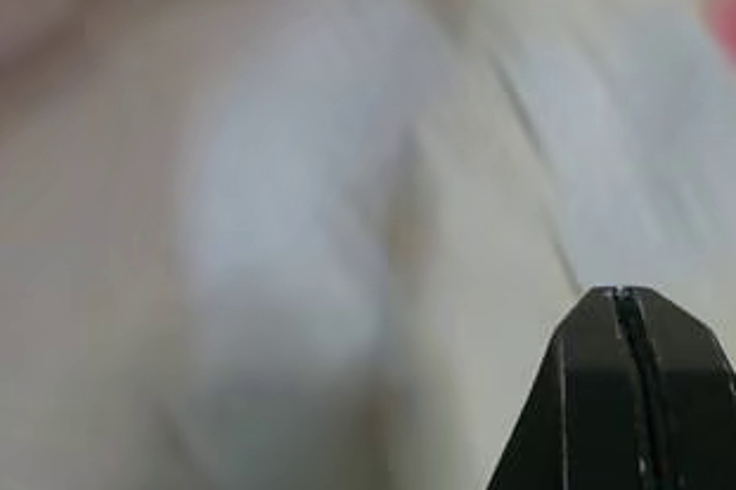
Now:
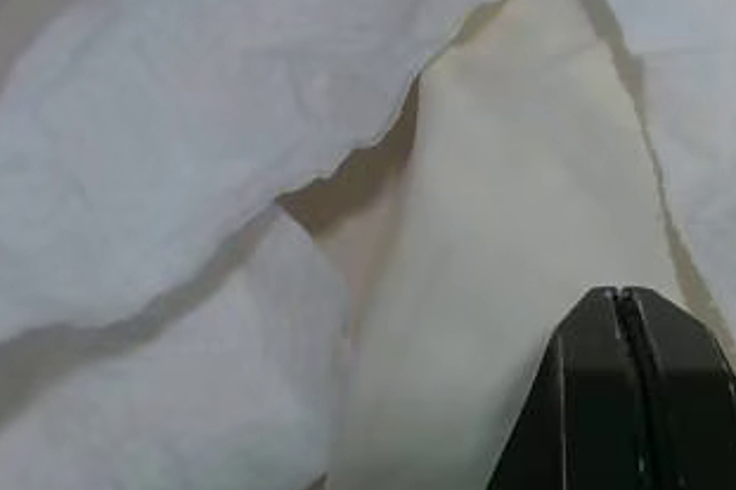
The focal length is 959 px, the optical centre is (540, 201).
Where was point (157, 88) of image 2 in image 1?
[267, 128]
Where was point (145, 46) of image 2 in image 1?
[255, 99]
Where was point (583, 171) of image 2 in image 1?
[499, 191]
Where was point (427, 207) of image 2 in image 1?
[422, 212]
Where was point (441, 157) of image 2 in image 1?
[428, 184]
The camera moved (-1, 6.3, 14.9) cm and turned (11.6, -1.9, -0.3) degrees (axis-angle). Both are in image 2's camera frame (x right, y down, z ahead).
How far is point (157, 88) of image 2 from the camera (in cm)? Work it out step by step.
Match in image 1: (267, 128)
Lens distortion: small
Without the rotation = (267, 128) rotated by (-11.6, 1.9, 0.3) degrees = (300, 321)
Disparity in y = 321 - 88 = 233 px
Pixels from centre = 321 - 201 = 120 px
Depth = (focal length * move down - pixels from centre * move ahead) / disparity = (959 * 6.3 - 120 * 14.9) / 233 = (6041.7 - 1788) / 233 = 4253.7 / 233 = 18.3 cm
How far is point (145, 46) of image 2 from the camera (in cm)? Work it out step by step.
Match in image 1: (255, 99)
Lens distortion: small
Without the rotation = (255, 99) rotated by (-11.6, 1.9, 0.3) degrees = (290, 292)
Disparity in y = 292 - 46 = 246 px
Pixels from centre = 292 - 201 = 91 px
Depth = (focal length * move down - pixels from centre * move ahead) / disparity = (959 * 6.3 - 91 * 14.9) / 246 = (6041.7 - 1355.9) / 246 = 4685.8 / 246 = 19.0 cm
